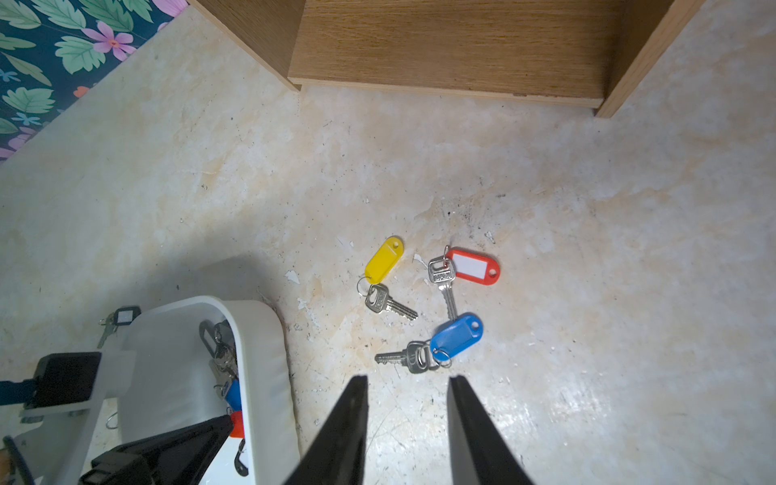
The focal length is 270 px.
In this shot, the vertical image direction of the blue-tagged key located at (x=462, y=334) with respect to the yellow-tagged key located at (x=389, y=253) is down.
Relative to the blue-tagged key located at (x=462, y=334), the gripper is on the left.
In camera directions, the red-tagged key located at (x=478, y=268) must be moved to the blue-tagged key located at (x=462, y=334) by 0.014 m left, 0.052 m down and 0.002 m back.
